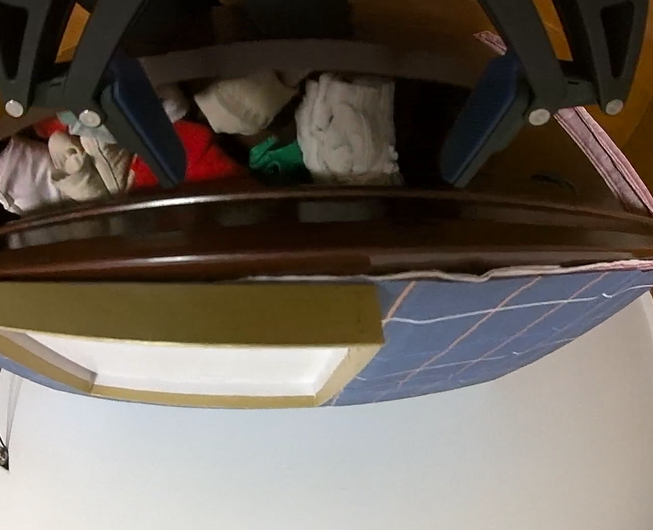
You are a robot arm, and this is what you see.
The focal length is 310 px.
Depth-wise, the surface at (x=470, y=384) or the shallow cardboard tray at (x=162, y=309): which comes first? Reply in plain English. Of the two, the surface at (x=470, y=384) and the shallow cardboard tray at (x=162, y=309), the one nearest the camera is the shallow cardboard tray at (x=162, y=309).
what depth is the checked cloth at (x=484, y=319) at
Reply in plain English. Along the camera's viewing axis, the checked cloth at (x=484, y=319) is 22.6 centimeters out.
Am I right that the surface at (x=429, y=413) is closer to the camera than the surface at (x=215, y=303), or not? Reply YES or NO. NO
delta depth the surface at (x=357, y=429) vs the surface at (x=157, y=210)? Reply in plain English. Behind the surface at (x=157, y=210), at a greater camera distance, sits the surface at (x=357, y=429), by 44.3 centimeters.
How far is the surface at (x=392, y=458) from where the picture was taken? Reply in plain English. The camera depth at the surface at (x=392, y=458) is 56.0 centimeters.
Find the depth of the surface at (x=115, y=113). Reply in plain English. The distance from the camera to the surface at (x=115, y=113) is 5.9 centimeters.
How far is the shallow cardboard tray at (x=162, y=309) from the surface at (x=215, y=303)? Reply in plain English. The straight-line distance between the shallow cardboard tray at (x=162, y=309) and the surface at (x=215, y=303) is 2.6 centimeters.
